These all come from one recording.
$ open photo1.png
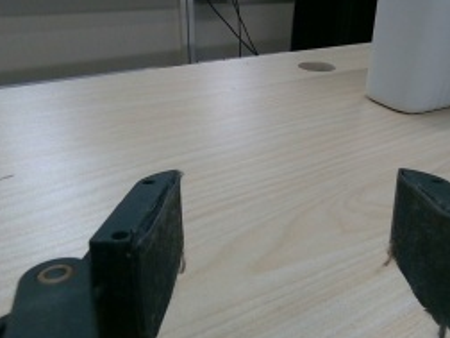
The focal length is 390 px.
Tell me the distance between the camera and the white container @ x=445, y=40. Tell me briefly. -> The white container @ x=445, y=40 is at a depth of 0.320 m.
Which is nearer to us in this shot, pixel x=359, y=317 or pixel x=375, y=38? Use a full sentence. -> Of pixel x=359, y=317 and pixel x=375, y=38, the one in front from the camera's view is pixel x=359, y=317.
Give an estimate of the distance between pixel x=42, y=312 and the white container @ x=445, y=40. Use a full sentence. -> Pixel x=42, y=312 and the white container @ x=445, y=40 sit about 0.364 m from each other.
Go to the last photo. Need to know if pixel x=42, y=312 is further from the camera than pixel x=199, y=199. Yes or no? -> no
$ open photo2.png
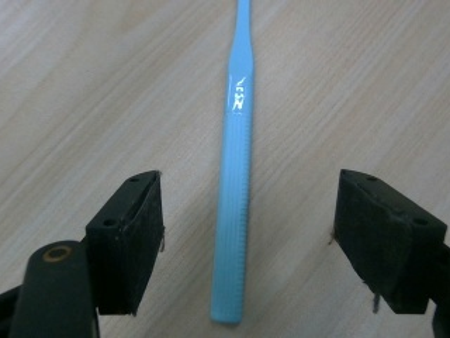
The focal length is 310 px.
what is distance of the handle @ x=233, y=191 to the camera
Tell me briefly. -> Measured from the camera, the handle @ x=233, y=191 is 0.132 m away.
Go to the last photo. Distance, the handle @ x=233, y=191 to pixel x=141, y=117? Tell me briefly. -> distance from the handle @ x=233, y=191 to pixel x=141, y=117 is roughly 0.056 m
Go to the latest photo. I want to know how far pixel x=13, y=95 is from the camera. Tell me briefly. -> In camera coordinates, pixel x=13, y=95 has a depth of 0.148 m.
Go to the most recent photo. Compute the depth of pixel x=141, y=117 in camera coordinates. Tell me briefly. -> The photo places pixel x=141, y=117 at a depth of 0.143 m.
